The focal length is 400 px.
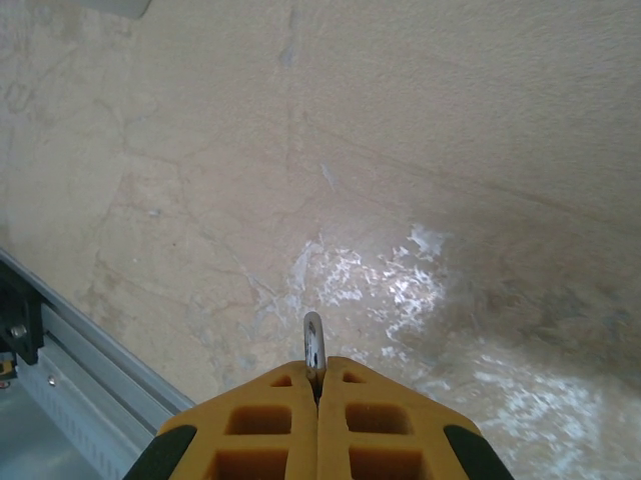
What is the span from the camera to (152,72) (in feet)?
0.60

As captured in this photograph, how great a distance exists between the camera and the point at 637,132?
0.291 ft

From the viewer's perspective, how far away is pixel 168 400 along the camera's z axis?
230mm

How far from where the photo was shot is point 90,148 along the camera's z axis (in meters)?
0.23

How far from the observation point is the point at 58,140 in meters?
0.25

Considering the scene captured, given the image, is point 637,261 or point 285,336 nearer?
point 637,261

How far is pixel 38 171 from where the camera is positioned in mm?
276

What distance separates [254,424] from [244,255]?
10.2cm

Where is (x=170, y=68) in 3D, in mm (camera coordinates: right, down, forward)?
(-66, -76, 176)

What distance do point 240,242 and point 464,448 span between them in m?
0.13

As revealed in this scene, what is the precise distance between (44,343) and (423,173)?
1.162 feet

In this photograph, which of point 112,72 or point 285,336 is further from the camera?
point 112,72

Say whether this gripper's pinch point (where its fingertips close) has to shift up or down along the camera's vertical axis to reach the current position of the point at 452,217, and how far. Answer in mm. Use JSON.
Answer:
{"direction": "up", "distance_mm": 40}

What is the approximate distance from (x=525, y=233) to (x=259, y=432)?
0.273 feet

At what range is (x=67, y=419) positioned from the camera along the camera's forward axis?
1.059 ft

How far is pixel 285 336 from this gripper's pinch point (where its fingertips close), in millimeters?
73

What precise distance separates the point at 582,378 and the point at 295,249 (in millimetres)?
99

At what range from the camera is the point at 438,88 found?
0.11m

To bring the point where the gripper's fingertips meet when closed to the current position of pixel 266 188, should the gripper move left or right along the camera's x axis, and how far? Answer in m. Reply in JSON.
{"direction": "left", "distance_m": 0.021}

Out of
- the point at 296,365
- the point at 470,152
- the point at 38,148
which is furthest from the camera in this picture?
the point at 38,148

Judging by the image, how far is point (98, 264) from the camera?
24.9 centimetres

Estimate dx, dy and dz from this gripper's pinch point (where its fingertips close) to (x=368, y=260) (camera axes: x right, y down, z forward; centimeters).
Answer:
(1.6, -2.6, 4.2)

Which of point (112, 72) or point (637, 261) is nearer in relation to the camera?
point (637, 261)

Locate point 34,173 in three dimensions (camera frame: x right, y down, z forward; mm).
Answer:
(-204, -46, 281)

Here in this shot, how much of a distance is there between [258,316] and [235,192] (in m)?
0.05

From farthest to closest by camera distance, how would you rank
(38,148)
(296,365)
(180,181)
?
(38,148) → (180,181) → (296,365)

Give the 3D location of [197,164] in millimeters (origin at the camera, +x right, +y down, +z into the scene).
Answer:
(-54, -33, 177)
